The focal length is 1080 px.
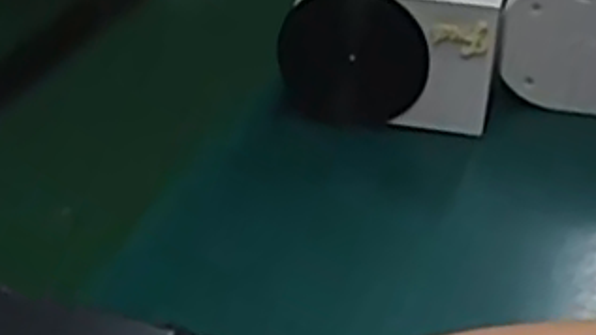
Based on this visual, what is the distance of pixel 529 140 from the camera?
716 mm

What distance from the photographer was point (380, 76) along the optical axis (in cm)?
70.2

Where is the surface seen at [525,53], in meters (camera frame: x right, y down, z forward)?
(0.150, -0.075, 0.720)

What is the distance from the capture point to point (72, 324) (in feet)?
0.920

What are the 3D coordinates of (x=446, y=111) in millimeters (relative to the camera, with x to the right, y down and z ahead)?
(97, -36, 707)

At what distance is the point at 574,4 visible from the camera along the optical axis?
27.17 inches

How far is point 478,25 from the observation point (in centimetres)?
66.8

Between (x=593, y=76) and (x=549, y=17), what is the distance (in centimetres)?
4.9

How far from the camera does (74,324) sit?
0.280 m

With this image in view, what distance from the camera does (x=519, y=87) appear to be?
2.408 feet

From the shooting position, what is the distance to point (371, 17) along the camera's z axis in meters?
0.680

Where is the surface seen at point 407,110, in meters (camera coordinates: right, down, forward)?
(0.071, -0.037, 0.712)

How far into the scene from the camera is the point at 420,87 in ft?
2.299

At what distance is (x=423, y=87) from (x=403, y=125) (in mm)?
31
